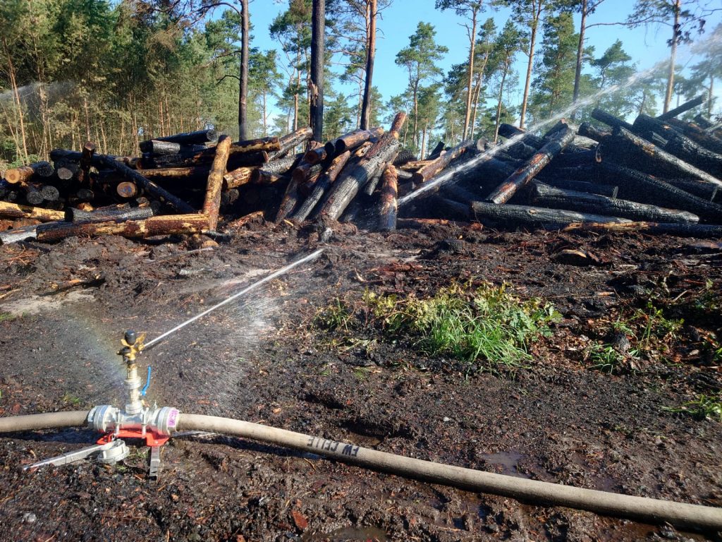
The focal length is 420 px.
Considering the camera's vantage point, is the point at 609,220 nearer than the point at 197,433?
No

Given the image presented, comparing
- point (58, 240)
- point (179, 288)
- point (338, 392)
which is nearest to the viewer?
point (338, 392)

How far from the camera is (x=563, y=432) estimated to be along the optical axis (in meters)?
2.59

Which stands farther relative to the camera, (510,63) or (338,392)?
(510,63)

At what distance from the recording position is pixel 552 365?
3.42 m

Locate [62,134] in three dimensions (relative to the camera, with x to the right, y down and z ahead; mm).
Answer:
(-11995, -5481, 17016)

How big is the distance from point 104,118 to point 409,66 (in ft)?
85.2

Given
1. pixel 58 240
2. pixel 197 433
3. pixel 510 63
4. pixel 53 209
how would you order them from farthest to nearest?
pixel 510 63, pixel 53 209, pixel 58 240, pixel 197 433

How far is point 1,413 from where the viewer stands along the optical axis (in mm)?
2742

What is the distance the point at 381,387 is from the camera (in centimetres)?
320

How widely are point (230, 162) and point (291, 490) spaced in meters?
9.11

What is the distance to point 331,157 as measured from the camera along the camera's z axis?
9953 millimetres

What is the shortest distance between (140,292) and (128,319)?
0.75 meters

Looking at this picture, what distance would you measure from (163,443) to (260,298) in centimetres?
272

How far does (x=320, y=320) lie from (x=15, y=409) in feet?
8.00

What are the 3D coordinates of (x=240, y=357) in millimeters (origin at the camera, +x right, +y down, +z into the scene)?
(-1047, 748, 3668)

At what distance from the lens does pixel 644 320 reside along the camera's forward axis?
12.6 feet

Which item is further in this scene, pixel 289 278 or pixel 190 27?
pixel 190 27

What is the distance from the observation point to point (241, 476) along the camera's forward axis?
87.6 inches

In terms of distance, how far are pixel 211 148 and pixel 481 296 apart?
7735 mm

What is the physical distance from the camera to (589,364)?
11.3 ft

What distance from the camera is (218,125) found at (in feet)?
105

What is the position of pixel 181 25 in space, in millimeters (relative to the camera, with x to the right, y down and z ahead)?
(-7188, -9843, 16969)
